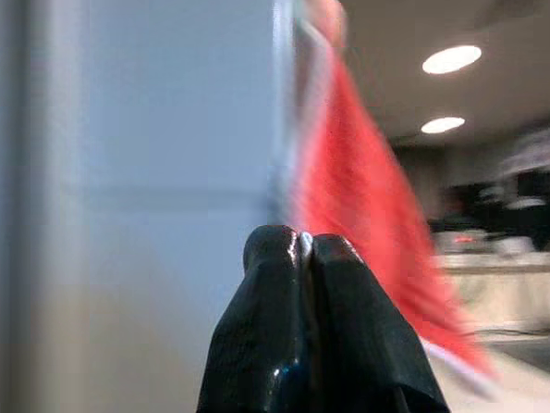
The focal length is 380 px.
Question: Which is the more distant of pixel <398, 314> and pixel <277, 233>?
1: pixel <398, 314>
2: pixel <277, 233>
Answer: 2

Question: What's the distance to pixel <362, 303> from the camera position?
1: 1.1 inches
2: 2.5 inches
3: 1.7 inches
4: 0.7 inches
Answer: 2

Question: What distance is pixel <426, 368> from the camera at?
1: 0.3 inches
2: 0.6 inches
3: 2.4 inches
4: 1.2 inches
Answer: 3

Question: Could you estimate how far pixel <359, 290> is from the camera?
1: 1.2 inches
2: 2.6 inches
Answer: 2

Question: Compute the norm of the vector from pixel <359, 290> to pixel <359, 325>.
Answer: 0.3 inches

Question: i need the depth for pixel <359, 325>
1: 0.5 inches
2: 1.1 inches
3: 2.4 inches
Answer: 3

